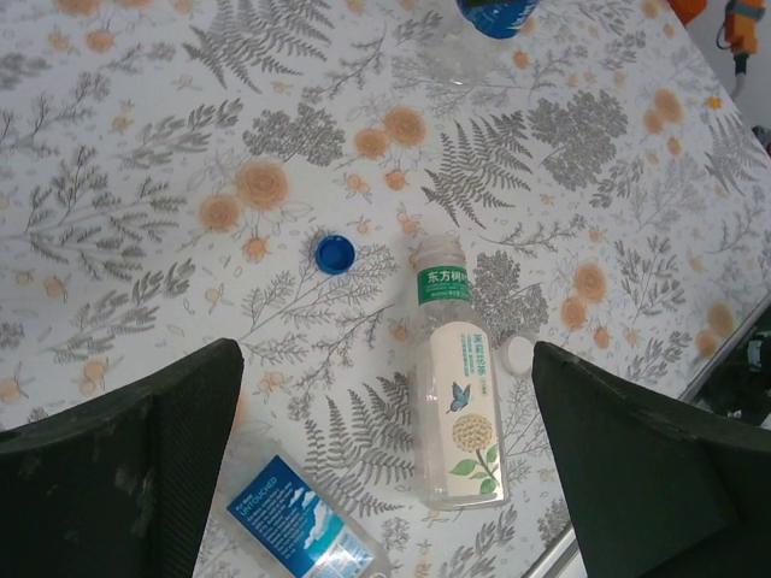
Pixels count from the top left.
Would it be wrong to deny that the loose blue cap near (x=335, y=253) is to the left of the wide pale-label bottle near (x=458, y=399), from the camera's perspective?
Yes.
If both were identical tools, which would look larger to this wrist camera, the slim blue-label bottle near (x=302, y=524) or the loose white cap near (x=517, y=352)?
The slim blue-label bottle.
For a viewer looking at a mirror reflection of this photo, which item sits on the left-hand side, the loose blue cap near (x=335, y=253) or the loose white cap near (x=517, y=352)?
The loose white cap.
If you cropped rows off the bottom of the photo one at a time, which of the slim blue-label bottle near (x=302, y=524) or the loose blue cap near (x=335, y=253) would disappear first?
The slim blue-label bottle.
For the slim blue-label bottle near (x=302, y=524) to have a larger x coordinate than the wide pale-label bottle near (x=458, y=399), which way must the x-axis increase across the image: right or left?
Left.
Which way could the loose white cap near (x=517, y=352) slide in the image and risk hitting the slim blue-label bottle near (x=302, y=524), left or right?
Left.
